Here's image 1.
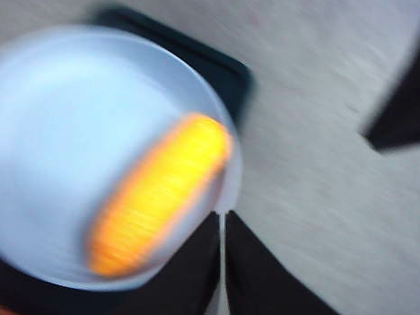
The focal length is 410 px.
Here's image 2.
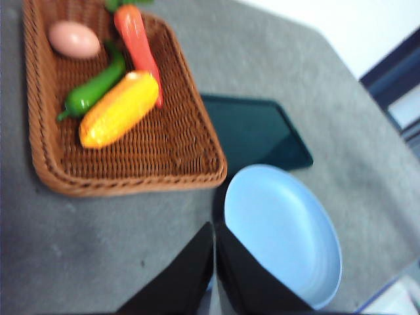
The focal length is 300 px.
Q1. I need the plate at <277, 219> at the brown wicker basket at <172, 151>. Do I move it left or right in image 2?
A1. left

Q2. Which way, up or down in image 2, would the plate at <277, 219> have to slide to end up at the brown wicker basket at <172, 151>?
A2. up

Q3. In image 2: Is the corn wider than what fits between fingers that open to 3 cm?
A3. yes

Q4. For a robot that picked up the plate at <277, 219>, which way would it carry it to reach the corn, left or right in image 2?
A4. left

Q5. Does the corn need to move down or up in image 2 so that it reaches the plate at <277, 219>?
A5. down

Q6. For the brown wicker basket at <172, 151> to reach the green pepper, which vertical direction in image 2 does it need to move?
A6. up

